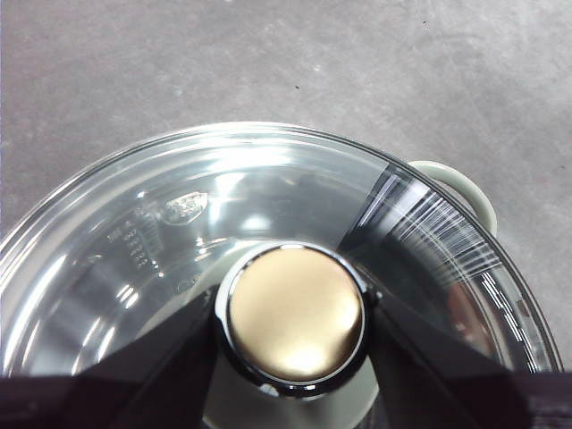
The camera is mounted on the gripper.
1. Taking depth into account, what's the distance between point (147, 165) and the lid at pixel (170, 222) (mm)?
30 mm
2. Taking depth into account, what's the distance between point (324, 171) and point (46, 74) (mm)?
342 mm
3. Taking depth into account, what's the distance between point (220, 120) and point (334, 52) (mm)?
174 mm
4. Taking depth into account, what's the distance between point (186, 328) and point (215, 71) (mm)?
386 mm
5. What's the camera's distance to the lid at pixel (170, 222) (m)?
0.203 m
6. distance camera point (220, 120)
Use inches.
15.8 in
